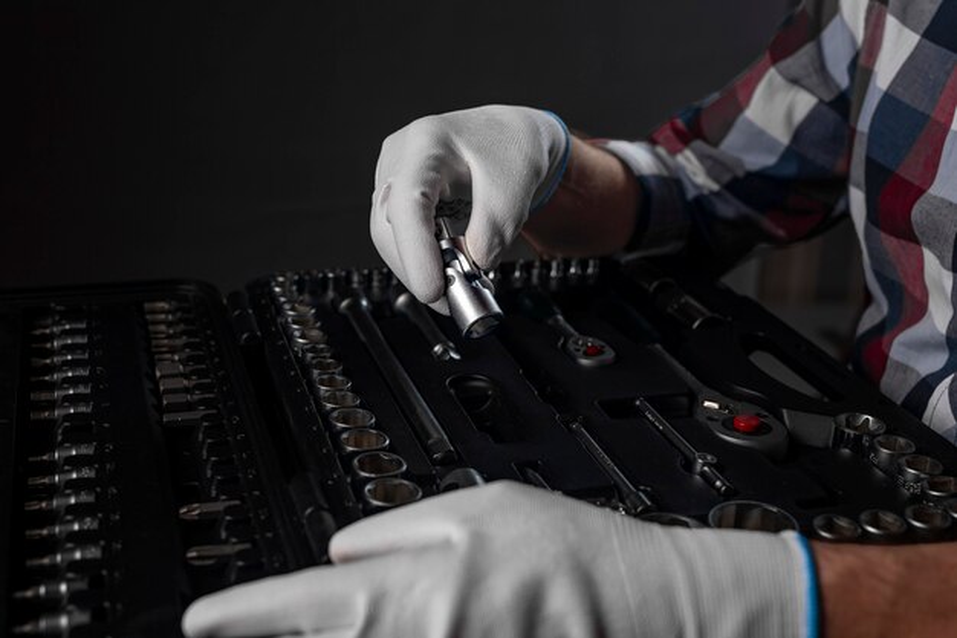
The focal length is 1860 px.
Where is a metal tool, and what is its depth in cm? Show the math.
Location: (399, 380)
Edges: (347, 297), (448, 462)
Size in pixels = sqrt((448 - 347)^2 + (462 - 297)^2) = 193 px
Real size ≈ 12.0 cm
Distance from the camera = focal length * real size / size in pixels = 1860 * 12.0 / 193 = 115.6 cm
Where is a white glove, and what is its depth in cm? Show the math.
Location: (468, 172)
Edges: (379, 251), (552, 115)
Size in pixels = sqrt((552 - 379)^2 + (251 - 115)^2) = 220 px
Real size ≈ 14.6 cm
Distance from the camera = focal length * real size / size in pixels = 1860 * 14.6 / 220 = 123.4 cm
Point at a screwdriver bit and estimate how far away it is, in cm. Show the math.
Location: (64, 528)
Edges: (25, 536), (98, 522)
Size in pixels = sqrt((98 - 25)^2 + (536 - 522)^2) = 74 px
Real size ≈ 4.0 cm
Distance from the camera = focal length * real size / size in pixels = 1860 * 4.0 / 74 = 100.5 cm
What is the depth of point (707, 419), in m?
1.133
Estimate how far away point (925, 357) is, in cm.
130.8
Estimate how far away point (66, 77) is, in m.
1.733
